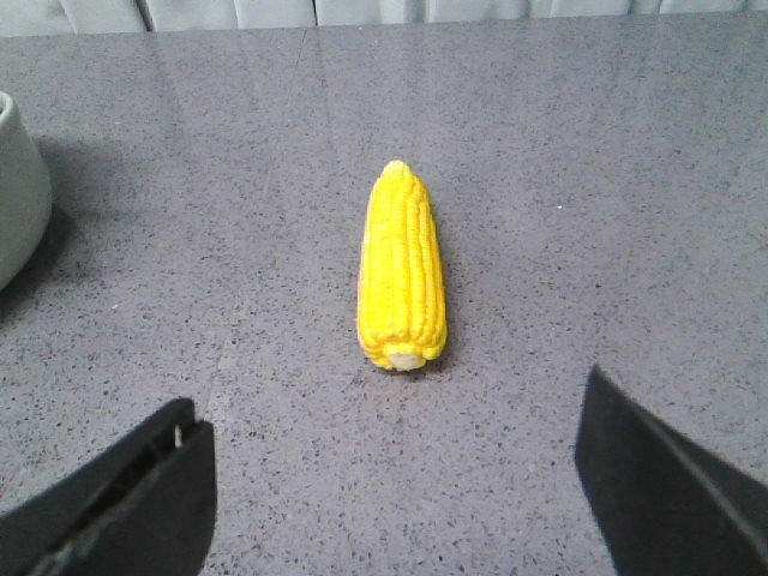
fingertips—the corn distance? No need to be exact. 210 mm
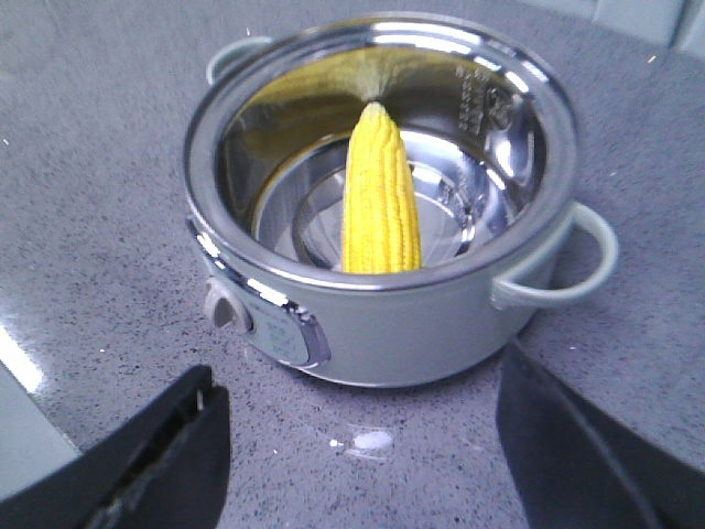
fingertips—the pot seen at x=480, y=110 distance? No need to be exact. 315 mm
